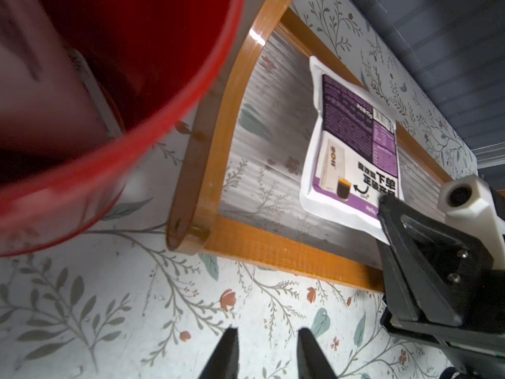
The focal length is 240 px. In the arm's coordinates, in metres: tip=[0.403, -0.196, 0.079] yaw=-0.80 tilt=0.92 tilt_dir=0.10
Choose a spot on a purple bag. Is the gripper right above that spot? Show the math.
Purple bag: at (351, 147)
Spot straight below the gripper: (198, 312)
Offset right in the image: about 0.081 m
Offset up in the image: about 0.101 m
Image right, in the arm's axes = (cos(yaw), sin(yaw)) = (cos(-0.80), sin(-0.80)) = (0.697, -0.717)
Image up, in the arm's axes = (-sin(yaw), cos(yaw)) = (0.717, 0.697)
Move = offset right * image right + offset up * image up = 0.081 * (0.697, -0.717) + 0.101 * (0.717, 0.697) = (0.129, 0.012) m
Goal = tip + move = (0.403, -0.196) + (0.129, 0.012) = (0.532, -0.184) m
Length of the move = sqrt(0.129^2 + 0.012^2) = 0.130 m
Lined up (within 0.02 m)? 0.130 >= 0.02, so no
